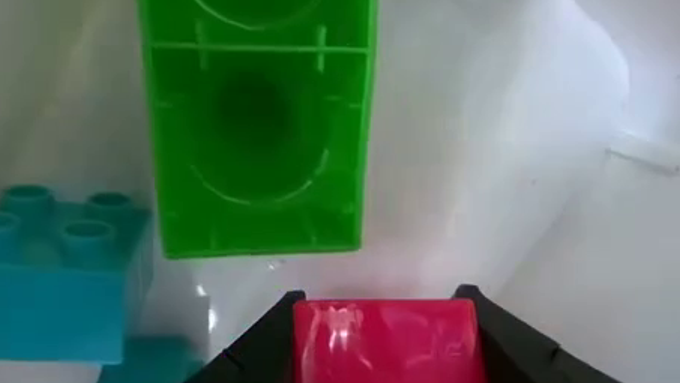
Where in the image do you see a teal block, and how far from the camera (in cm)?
[30,271], 8.1 cm

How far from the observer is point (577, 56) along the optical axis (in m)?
0.135

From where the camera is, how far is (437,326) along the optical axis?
0.259ft

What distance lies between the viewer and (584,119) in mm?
144

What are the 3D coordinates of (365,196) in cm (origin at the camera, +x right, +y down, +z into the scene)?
(0.7, 0.1, 13.0)

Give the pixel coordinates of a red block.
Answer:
(391, 358)

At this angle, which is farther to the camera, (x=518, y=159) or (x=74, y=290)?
(x=518, y=159)

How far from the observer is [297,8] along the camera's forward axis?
0.079m

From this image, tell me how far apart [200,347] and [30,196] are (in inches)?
2.35

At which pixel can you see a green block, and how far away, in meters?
(255,99), 0.082 meters

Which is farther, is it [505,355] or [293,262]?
[293,262]

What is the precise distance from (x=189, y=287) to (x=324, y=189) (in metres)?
0.059

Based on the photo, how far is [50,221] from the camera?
98mm

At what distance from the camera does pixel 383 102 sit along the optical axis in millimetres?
121

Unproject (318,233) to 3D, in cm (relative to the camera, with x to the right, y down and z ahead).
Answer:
(-0.4, 0.8, 8.7)

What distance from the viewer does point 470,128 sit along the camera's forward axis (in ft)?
0.431

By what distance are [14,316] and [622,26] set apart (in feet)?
0.531

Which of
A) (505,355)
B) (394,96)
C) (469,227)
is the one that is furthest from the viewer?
(469,227)

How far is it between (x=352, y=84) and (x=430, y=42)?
0.146 feet

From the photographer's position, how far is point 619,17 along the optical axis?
138 mm
